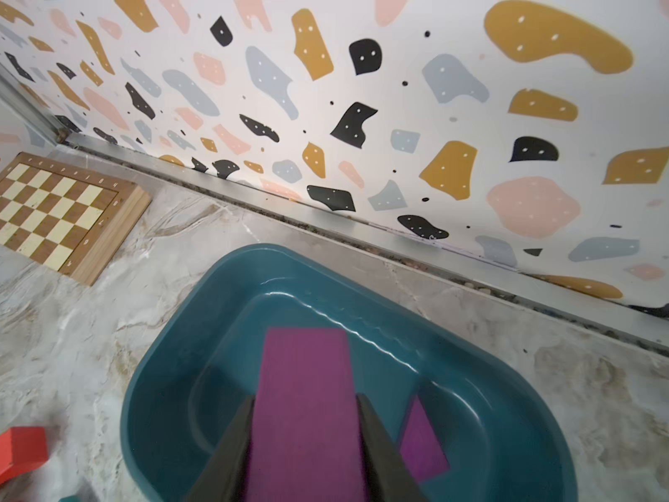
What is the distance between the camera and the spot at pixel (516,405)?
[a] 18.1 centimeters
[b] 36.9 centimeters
a
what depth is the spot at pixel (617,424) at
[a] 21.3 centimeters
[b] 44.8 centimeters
a
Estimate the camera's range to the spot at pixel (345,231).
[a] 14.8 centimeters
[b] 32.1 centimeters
b
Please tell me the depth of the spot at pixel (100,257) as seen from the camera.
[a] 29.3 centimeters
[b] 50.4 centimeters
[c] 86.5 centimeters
a
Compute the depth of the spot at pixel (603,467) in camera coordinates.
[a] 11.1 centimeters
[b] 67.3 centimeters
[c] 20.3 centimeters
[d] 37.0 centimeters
c
